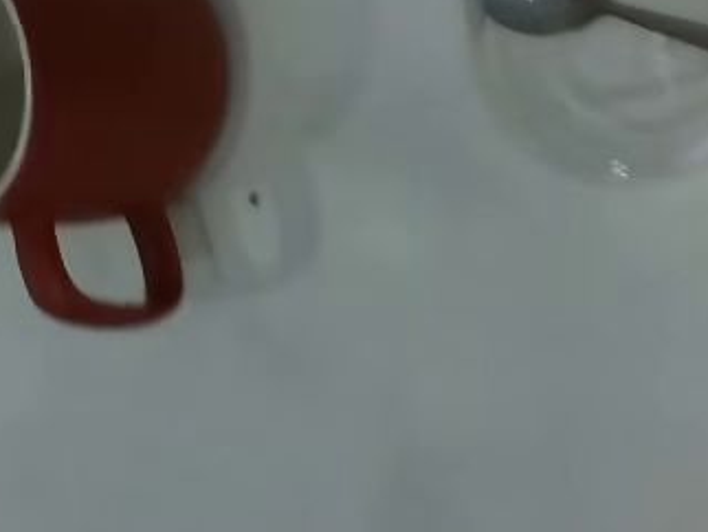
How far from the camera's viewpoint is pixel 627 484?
1.233ft

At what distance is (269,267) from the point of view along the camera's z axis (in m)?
0.43

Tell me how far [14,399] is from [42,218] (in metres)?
0.14

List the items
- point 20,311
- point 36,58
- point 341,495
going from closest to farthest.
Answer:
point 36,58, point 341,495, point 20,311

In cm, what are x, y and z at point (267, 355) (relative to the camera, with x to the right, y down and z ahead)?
(-2.8, 2.9, 43.4)

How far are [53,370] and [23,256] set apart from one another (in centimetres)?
11.2

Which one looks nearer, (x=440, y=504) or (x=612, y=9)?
(x=612, y=9)

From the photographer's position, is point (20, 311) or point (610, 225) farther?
point (20, 311)

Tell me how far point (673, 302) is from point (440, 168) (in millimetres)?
76

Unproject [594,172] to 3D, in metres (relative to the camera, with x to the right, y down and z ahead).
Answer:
(0.065, -0.025, 0.369)

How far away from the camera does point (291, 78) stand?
414 mm

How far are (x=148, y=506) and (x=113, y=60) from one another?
175 millimetres

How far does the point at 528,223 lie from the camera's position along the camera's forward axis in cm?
38.1

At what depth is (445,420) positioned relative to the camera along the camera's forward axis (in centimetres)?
40.3

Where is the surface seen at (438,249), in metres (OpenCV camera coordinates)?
(0.025, -0.005, 0.396)

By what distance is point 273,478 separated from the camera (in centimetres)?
44.0

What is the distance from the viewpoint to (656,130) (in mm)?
359

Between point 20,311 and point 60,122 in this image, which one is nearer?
point 60,122

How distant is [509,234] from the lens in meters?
0.38

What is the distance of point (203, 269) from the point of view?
0.44 meters

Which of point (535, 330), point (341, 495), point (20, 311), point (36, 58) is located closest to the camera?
point (36, 58)

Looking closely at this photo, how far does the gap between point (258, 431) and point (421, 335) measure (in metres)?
0.07

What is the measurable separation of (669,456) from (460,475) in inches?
2.52
